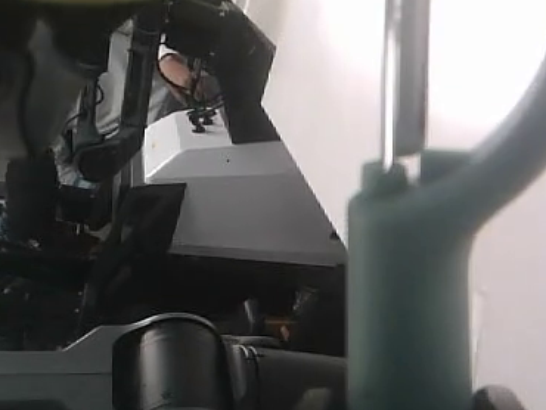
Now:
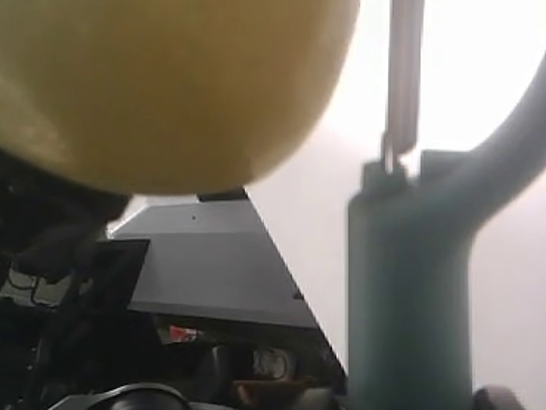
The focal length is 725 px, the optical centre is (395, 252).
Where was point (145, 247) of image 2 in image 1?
[182, 191]
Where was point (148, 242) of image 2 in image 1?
[184, 186]
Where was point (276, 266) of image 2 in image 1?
[312, 207]
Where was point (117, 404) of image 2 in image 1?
[148, 334]
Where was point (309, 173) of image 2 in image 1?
[336, 103]
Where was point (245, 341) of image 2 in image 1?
[284, 283]
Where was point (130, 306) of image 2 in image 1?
[171, 249]
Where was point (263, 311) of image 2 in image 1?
[300, 253]
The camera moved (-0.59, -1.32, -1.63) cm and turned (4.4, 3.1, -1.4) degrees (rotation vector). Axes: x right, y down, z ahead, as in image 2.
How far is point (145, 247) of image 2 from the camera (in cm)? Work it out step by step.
In image 1: (182, 191)
Lens distortion: small
Corrected for the turn = (182, 191) rotated by (-4.4, -3.1, 1.4) degrees = (140, 241)
Parallax in y = 241 - 247 = -6 px, too small to triangulate
Estimated depth: about 160.3 cm
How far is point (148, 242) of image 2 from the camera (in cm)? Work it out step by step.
In image 1: (184, 186)
Lens distortion: small
Corrected for the turn = (184, 186) rotated by (-4.4, -3.1, 1.4) degrees = (143, 236)
Parallax in y = 236 - 242 = -6 px, too small to triangulate
Estimated depth: about 160.0 cm
